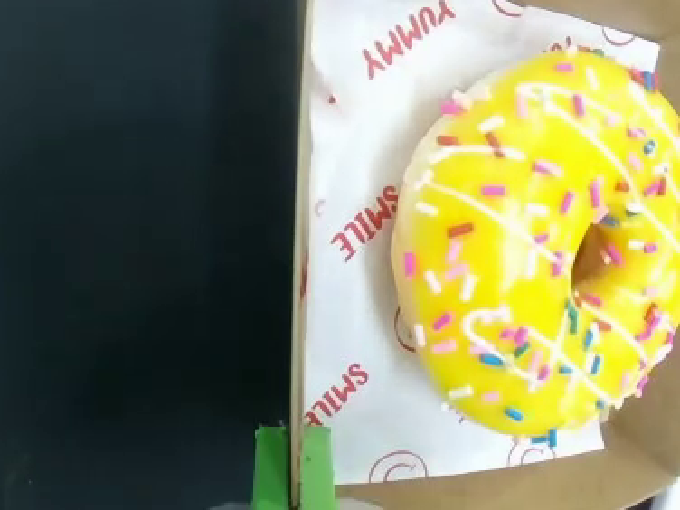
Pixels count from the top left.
In this photo, of the black tray at <87, 181> and the yellow-iced donut at <556, 250>, the more distant one is the black tray.
Point <650, 46> sits 0.169 metres from the camera.
The distance of point <321, 440> from the yellow-iced donut at <556, 250> is about 0.064 metres.
Between point <31, 360> and point <576, 143>, the nearer to the camera turns out to be point <576, 143>.
The distance separating point <576, 143> and the black tray at <87, 181> is roughly 0.122 metres.
Judging by eye, point <454, 147> is 0.134 metres from the camera.
